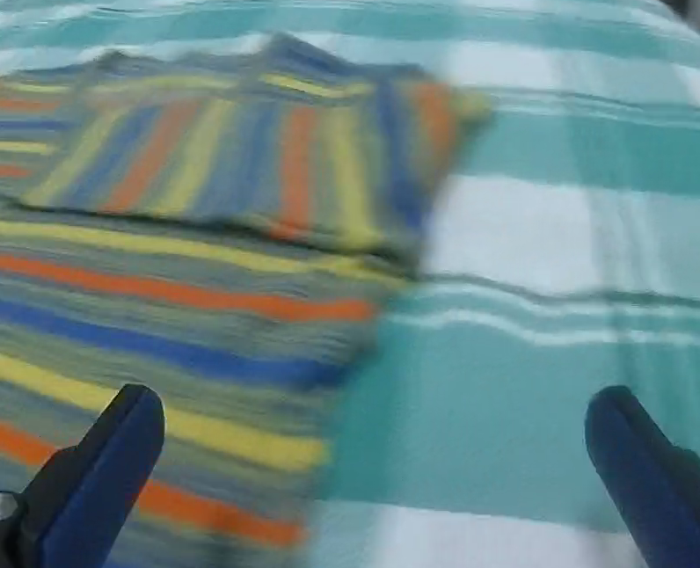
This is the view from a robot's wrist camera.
Question: Does point <264, 166> or point <168, 281> sit farther from the camera? Format: JSON
Answer: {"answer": "point <264, 166>"}

Question: What depth would a depth sensor at the camera report for the teal plaid bedspread at pixel <673, 251>, in cm? Format: JSON
Answer: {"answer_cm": 21.4}

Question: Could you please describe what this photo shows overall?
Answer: A striped cloth in grey, yellow, orange and blue lies partly folded over on a teal and white plaid cover. The two dark blue fingers of a gripper reach in from the lower corners. The picture is somewhat blurry.

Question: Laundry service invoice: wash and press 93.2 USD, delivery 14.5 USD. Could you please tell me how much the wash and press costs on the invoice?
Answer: The wash and press costs 93.2 USD.

Question: Of point <110, 272> and point <191, 491>, which lies nearer to the camera? Format: JSON
Answer: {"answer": "point <191, 491>"}

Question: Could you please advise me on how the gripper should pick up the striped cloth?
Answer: Pinch a free edge or a raised fold gently and lift slowly, taking care not to catch the cover underneath.

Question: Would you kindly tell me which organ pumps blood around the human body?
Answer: The heart

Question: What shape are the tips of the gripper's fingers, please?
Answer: The tips of the gripper's fingers are rounded.

